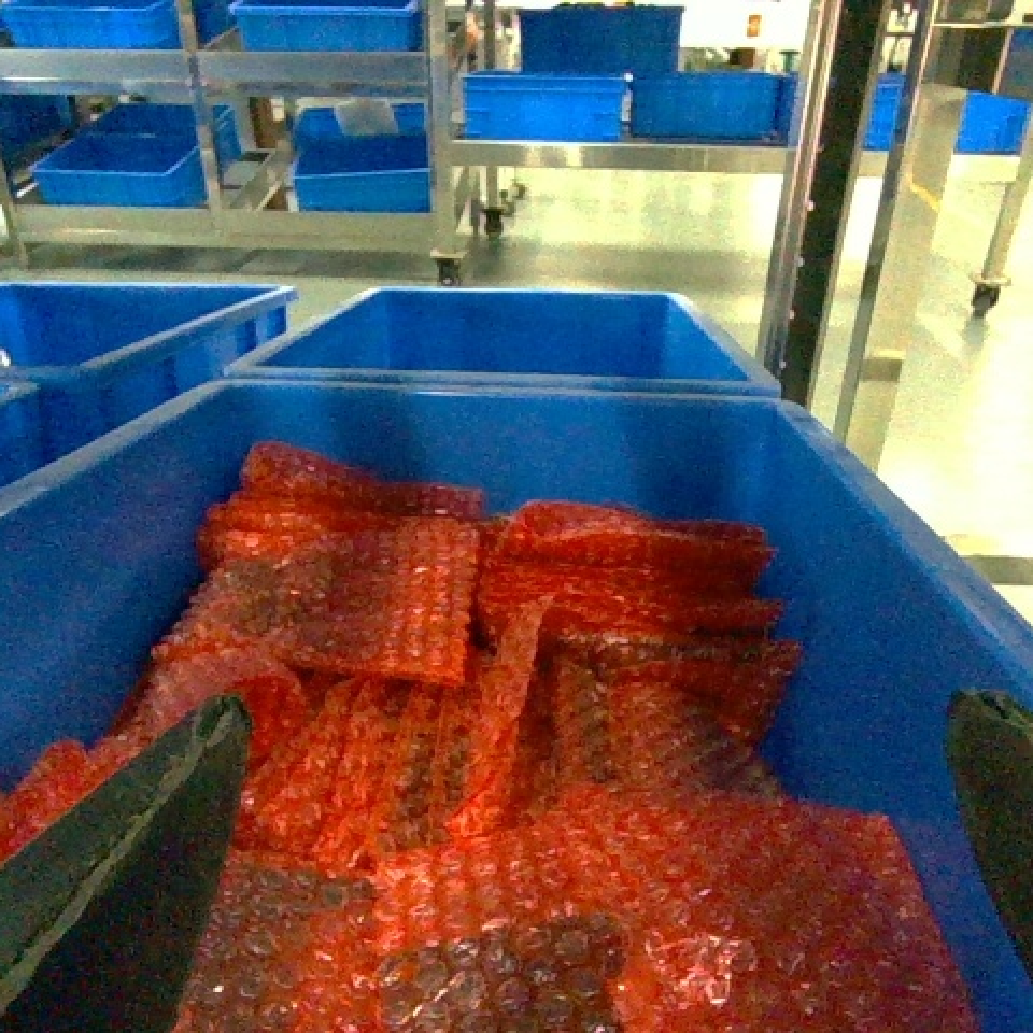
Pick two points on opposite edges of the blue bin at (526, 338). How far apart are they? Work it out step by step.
Actual size ≈ 34.4 cm
Edge pixels: (294, 331), (740, 345)
Size in the image = √((740 − 294)² + (345 − 331)²) = 446 px
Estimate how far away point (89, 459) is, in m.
0.36
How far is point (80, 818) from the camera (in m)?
0.07
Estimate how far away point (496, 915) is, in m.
0.23
